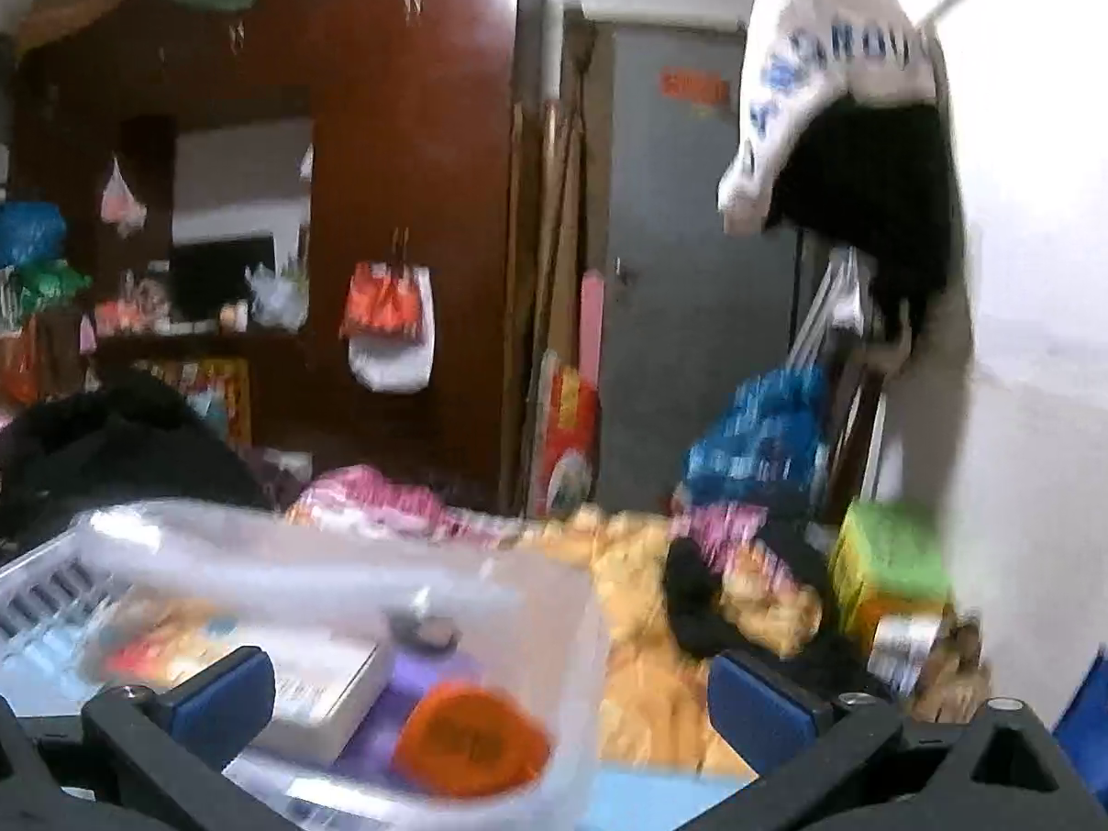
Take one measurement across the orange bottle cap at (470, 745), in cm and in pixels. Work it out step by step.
Physical size ≈ 4.4 cm
Endpoints: (402, 728), (545, 764)
Apparent size = √((545 − 402)² + (764 − 728)²) = 147 px
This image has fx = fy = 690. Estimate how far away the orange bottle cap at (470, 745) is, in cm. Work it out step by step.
Distance from the camera = focal length × physical size / apparent size = 690 × 4.4 / 147 = 20.7 cm
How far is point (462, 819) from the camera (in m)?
0.171
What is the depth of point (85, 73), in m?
2.306
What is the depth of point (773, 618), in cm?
98.5
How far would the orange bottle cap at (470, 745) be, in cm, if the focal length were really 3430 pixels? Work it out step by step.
Distance from the camera = focal length × physical size / apparent size = 3430 × 4.4 / 147 = 102.7 cm
